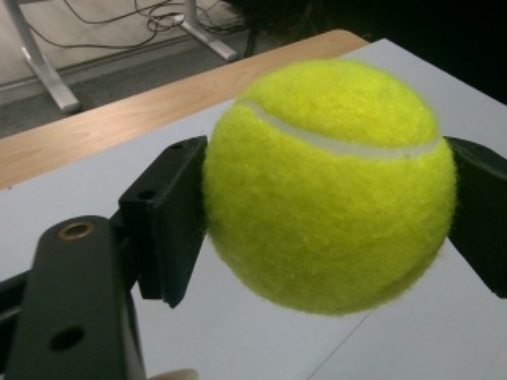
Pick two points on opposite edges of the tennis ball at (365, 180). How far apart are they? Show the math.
True size ≈ 6.7 cm
Edges: (207, 206), (454, 167)
Size in the image = √((454 - 207)² + (206 - 167)²) = 250 px
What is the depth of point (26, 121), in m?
1.334
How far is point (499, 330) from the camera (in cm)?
29.1
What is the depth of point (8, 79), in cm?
148.3
